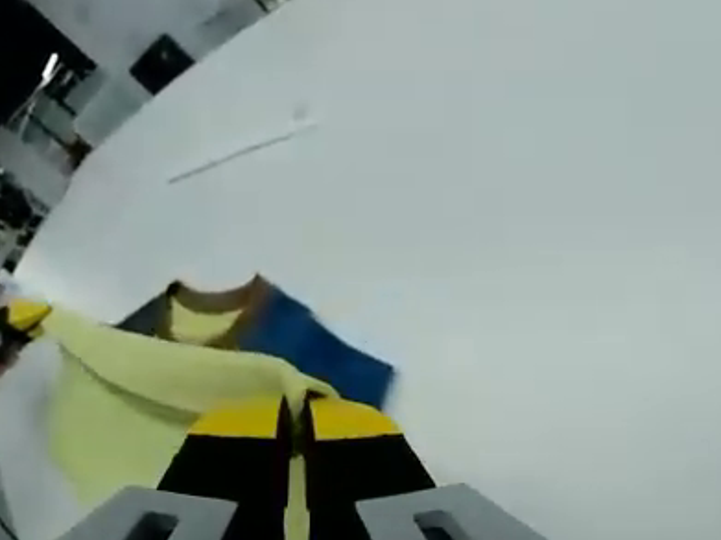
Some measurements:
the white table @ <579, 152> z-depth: 182 millimeters
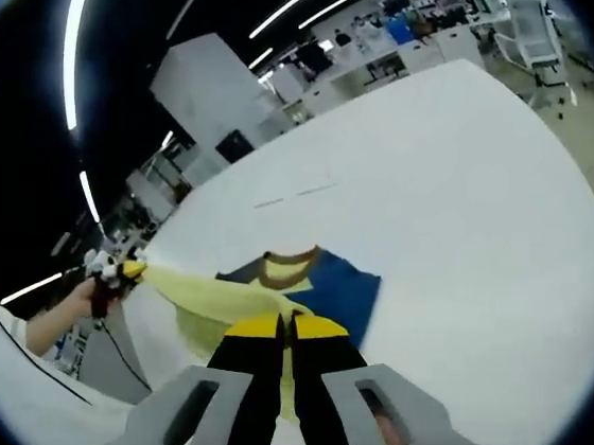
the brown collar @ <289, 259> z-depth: 374 millimeters
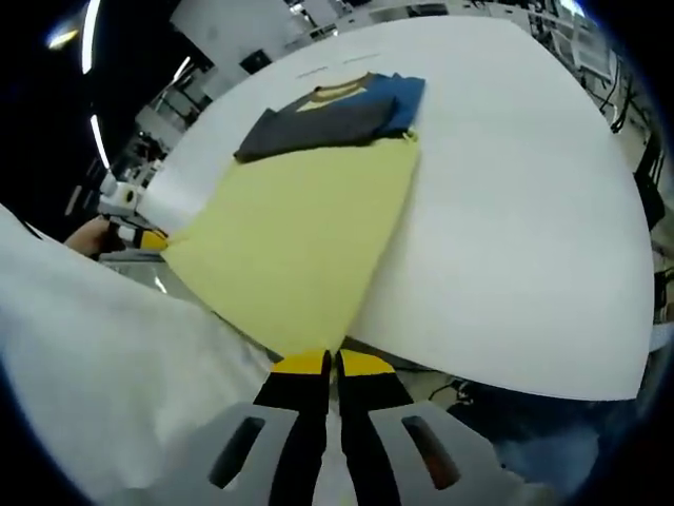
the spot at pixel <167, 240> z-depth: 317 millimeters
